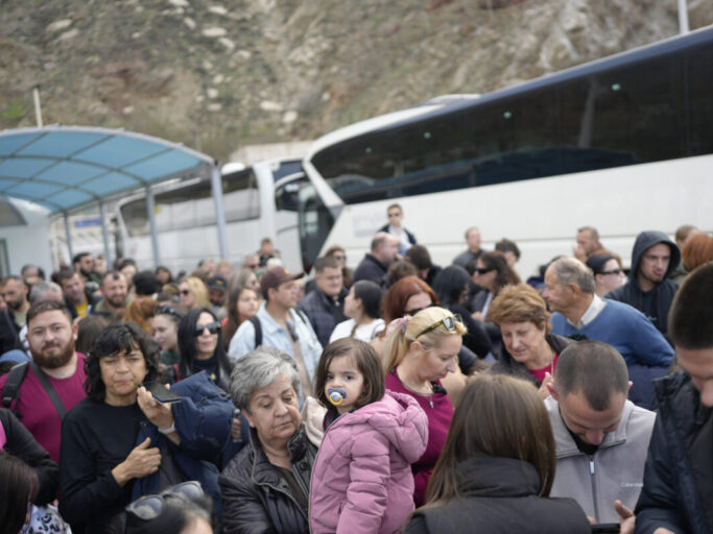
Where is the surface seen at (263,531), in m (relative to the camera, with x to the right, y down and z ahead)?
(-0.43, 1.23, 2.98)

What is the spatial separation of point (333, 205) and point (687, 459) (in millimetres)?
15901

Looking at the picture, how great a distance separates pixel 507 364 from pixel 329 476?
67.8 inches

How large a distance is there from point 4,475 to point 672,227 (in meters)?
9.96

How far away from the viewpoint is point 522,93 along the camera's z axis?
1232 cm

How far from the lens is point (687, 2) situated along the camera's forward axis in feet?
91.8

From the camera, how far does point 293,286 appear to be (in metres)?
5.67

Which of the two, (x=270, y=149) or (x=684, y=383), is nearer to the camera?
(x=684, y=383)

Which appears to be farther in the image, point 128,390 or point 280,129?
point 280,129

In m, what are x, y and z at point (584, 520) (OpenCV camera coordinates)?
(0.73, 0.81, 2.04)

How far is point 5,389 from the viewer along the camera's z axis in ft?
13.6

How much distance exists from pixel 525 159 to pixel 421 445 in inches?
418

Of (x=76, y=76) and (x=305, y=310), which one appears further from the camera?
(x=76, y=76)

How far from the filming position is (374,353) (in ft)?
10.4

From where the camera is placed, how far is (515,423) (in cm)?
211

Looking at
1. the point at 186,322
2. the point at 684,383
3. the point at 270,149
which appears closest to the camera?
the point at 684,383

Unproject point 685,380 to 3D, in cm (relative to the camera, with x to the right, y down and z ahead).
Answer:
(108, 37, 210)

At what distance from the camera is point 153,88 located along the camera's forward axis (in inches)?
1880

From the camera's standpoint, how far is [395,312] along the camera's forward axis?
4792 millimetres

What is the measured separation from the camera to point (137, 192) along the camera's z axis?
16.5 meters

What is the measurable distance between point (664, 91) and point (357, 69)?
116 ft

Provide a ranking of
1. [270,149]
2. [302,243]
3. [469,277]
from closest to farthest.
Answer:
[469,277], [302,243], [270,149]

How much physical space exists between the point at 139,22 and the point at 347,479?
5432 cm
